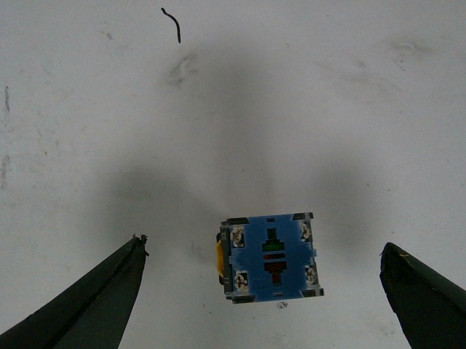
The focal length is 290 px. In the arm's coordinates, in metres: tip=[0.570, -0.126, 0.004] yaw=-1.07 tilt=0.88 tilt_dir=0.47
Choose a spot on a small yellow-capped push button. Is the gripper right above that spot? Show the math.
Small yellow-capped push button: at (269, 267)
Going straight down, the gripper lands at: (258, 239)
Error right in the picture ~ 0.004 m
Error up in the picture ~ -0.009 m
Picture right, in the arm's axes = (cos(yaw), sin(yaw)) = (cos(-1.07), sin(-1.07)) = (0.480, -0.877)
Picture up, in the arm's axes = (-sin(yaw), cos(yaw)) = (0.877, 0.480)
Move = error right * picture right + error up * picture up = 0.004 * (0.480, -0.877) + (-0.009) * (0.877, 0.480) = (-0.006, -0.008) m
New position = tip + move = (0.570, -0.126) + (-0.006, -0.008) = (0.564, -0.134) m
Length of the move = sqrt((-0.006)**2 + (-0.008)**2) = 0.010 m
Lined up (within 0.02 m)? 0.010 < 0.02, so yes
